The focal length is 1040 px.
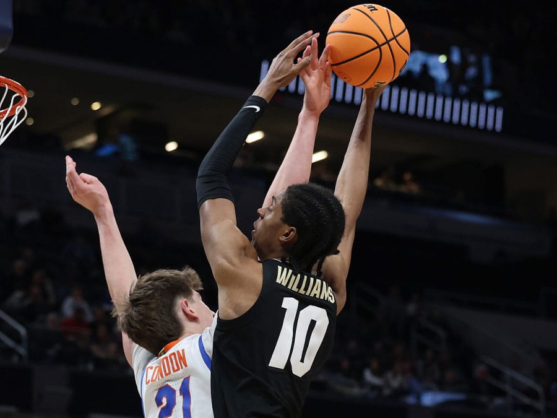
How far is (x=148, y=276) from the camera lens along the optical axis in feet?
9.54

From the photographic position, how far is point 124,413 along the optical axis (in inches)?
396

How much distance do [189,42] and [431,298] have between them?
229 inches

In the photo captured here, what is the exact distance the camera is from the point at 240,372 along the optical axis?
8.51 feet

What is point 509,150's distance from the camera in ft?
66.8

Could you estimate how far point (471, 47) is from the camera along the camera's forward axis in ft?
67.4

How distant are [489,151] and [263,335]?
18.7 metres

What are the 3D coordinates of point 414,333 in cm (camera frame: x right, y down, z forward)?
(194, 177, 1494)

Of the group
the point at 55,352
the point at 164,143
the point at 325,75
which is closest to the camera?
the point at 325,75

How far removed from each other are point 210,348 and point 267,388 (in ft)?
0.75

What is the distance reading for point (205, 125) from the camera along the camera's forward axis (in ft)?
65.3

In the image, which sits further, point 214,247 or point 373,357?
point 373,357

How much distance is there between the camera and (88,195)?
10.8 ft

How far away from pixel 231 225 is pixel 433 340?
44.3 feet

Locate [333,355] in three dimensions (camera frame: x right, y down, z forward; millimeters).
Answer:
(663, 1750, 12540)

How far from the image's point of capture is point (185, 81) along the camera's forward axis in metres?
16.8

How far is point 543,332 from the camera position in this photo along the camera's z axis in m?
18.2

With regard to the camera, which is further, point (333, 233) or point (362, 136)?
point (362, 136)

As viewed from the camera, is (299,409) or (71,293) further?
(71,293)

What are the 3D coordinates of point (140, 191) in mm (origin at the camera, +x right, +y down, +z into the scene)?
(-2203, -276, 16585)

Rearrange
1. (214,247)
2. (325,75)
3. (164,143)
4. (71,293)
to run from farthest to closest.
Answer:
(164,143) → (71,293) → (325,75) → (214,247)

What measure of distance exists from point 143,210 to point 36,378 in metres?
7.12

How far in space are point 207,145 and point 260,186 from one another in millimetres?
3823
